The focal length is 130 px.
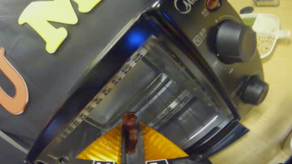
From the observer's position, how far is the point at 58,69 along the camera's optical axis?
1.337ft

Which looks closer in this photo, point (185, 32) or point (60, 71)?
point (185, 32)

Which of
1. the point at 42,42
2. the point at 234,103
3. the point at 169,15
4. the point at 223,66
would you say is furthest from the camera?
the point at 42,42

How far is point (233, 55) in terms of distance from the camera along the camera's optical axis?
0.250ft

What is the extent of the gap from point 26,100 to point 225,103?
666 millimetres

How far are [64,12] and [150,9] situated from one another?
49.1 cm

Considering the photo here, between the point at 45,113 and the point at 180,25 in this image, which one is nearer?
the point at 180,25

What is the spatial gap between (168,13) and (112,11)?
432mm

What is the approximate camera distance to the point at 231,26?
0.221 feet

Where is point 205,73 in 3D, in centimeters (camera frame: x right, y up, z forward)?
(4.8, 0.7, 9.9)

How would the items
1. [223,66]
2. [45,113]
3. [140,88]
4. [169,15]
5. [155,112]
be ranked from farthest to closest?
[45,113], [140,88], [155,112], [223,66], [169,15]

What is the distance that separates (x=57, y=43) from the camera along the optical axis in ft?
1.256

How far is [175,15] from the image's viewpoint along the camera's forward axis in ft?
0.213

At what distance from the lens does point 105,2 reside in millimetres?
383

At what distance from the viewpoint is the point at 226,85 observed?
9.7 cm

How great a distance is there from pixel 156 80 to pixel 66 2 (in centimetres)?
47.5

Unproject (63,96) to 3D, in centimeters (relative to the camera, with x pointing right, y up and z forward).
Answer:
(-31.1, -7.1, 43.4)

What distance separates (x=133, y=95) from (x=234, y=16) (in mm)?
281

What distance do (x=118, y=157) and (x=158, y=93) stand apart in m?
0.213

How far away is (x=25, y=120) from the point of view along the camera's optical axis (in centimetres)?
40.8

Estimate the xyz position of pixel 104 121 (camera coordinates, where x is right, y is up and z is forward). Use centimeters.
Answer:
(-10.8, -12.2, 32.4)

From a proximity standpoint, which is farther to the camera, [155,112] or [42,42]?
[42,42]

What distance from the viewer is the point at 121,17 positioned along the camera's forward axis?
0.410m
